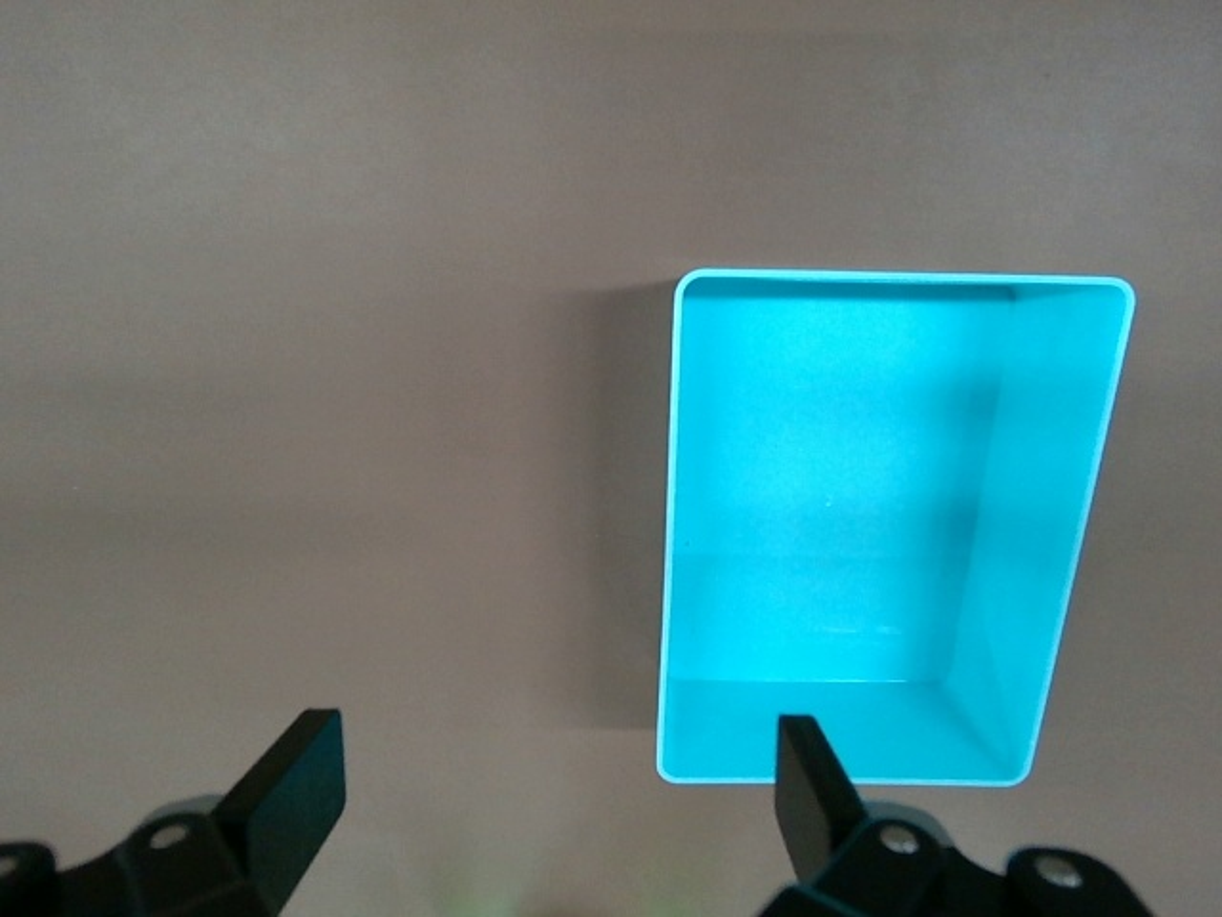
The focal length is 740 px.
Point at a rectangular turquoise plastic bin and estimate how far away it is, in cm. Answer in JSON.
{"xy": [888, 434], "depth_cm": 50.2}
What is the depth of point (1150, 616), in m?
0.541
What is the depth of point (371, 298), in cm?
47.9
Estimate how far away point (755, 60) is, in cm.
43.7
